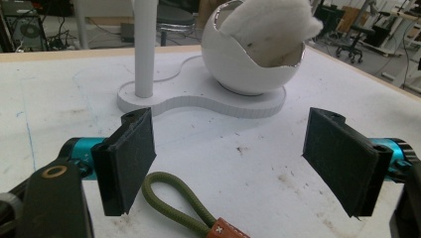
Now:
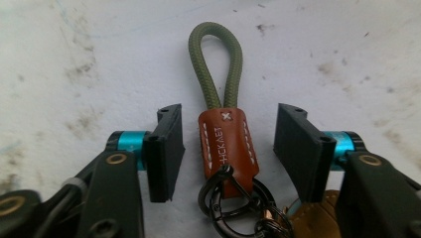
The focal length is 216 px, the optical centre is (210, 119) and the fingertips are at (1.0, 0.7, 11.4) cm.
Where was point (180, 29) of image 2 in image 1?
[186, 148]
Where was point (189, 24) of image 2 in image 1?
[191, 144]
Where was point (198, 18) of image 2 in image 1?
[197, 141]
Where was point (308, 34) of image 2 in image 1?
[268, 154]
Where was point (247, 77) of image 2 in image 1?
[236, 184]
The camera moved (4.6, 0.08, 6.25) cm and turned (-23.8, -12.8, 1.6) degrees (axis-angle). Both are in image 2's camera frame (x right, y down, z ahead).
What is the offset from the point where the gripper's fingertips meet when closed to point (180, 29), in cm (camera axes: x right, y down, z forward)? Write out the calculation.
Same point in image 1: (186, 148)
Lens distortion: small
Corrected for the turn = (186, 148) rotated by (23.8, 12.8, -1.6) degrees = (235, 56)
Shift in x = 235 - 180 = 55 px
Pixels from centre = 235 - 210 = 25 px
Depth = (focal length × move right - pixels from centre × move ahead) / shift = (216 × 4.6 - 25 × 6.25) / 55 = (993.6 - 156.25) / 55 = 837.35 / 55 = 15.2 cm
Right of the camera = (x - centre x) × depth / focal length = (180 - 210) × 15.2 / 216 = -2.1 cm
Down from the camera = (y - centre y) × depth / focal length = (29 - 119) × 15.2 / 216 = -6.3 cm
From the fingertips = (right, down, depth) - fingertips = (-2.1, -6.3, 15.2) - (1.0, 0.7, 11.4) = (-3.1, -7.0, 3.8) cm
Is that point where the fingertips would close? no
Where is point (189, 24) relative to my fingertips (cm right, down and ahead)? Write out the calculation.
Same point in image 1: (191, 144)
Lens distortion: small
Corrected for the turn = (191, 144) rotated by (23.8, 12.8, -1.6) degrees = (240, 51)
Shift in x = 240 - 189 = 51 px
Pixels from centre = 240 - 210 = 30 px
Depth = (focal length × move right - pixels from centre × move ahead) / shift = (216 × 4.6 - 30 × 6.25) / 51 = (993.6 - 187.5) / 51 = 806.1 / 51 = 15.8 cm
Right of the camera = (x - centre x) × depth / focal length = (189 - 210) × 15.8 / 216 = -1.5 cm
Down from the camera = (y - centre y) × depth / focal length = (24 - 119) × 15.8 / 216 = -6.9 cm
From the fingertips = (right, down, depth) - fingertips = (-1.5, -6.9, 15.8) - (1.0, 0.7, 11.4) = (-2.5, -7.6, 4.4) cm
Is that point where the fingertips would close? no
